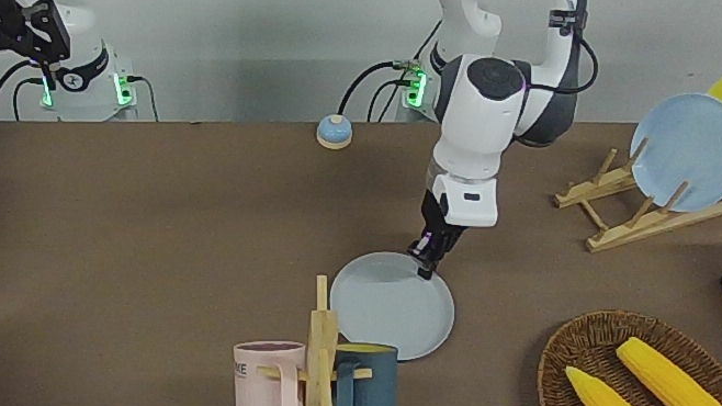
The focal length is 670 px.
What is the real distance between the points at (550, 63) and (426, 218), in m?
0.260
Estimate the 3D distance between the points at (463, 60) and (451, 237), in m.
0.254
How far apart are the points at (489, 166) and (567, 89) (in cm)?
14.3
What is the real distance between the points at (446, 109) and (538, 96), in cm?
11.8
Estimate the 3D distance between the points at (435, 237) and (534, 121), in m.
0.204
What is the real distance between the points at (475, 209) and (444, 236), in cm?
11.6
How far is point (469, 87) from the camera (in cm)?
80.9
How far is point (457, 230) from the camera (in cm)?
94.2
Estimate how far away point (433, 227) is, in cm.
94.8
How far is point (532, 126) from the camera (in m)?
0.891
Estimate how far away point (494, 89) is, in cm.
79.5
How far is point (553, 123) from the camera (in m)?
0.879
